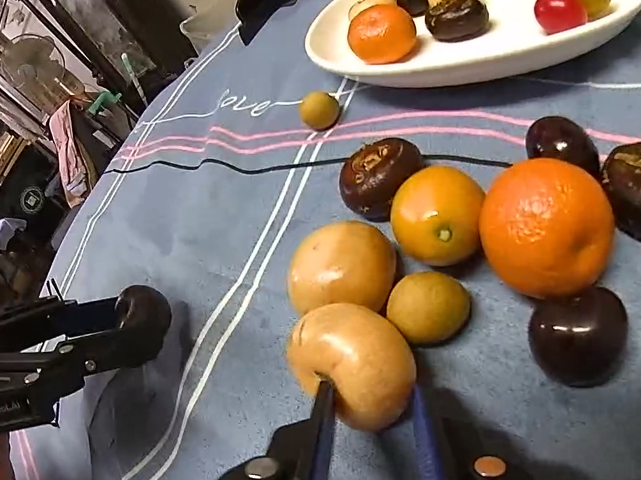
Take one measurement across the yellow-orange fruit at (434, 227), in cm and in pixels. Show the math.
Physical size ≈ 3.7 cm
Endpoints: (431, 266), (440, 165)
Size in pixels = √((440 − 431)² + (266 − 165)²) = 101 px
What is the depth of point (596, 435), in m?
0.10
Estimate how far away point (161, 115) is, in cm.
40.4
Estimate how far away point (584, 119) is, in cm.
15.4
